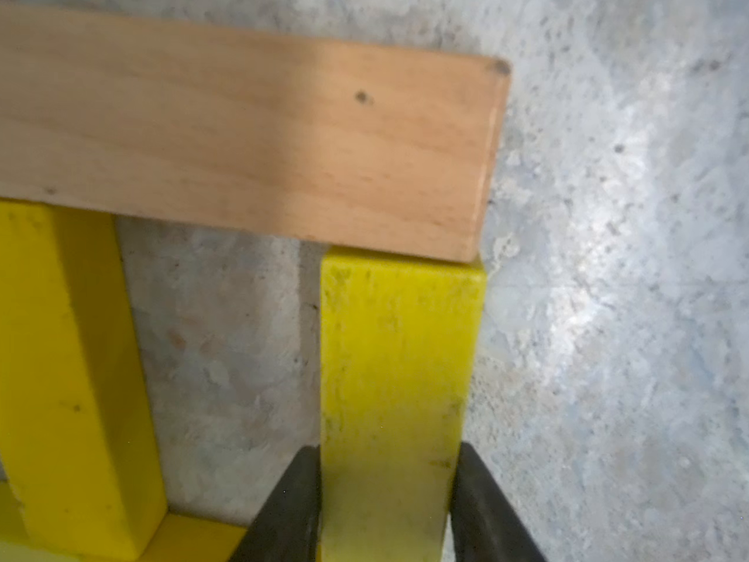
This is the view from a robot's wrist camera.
Prompt: Tell me the sideways offset of the yellow block seen at (402, 308) relative to the end effector. (in centimeters)
Response: right by 0.2

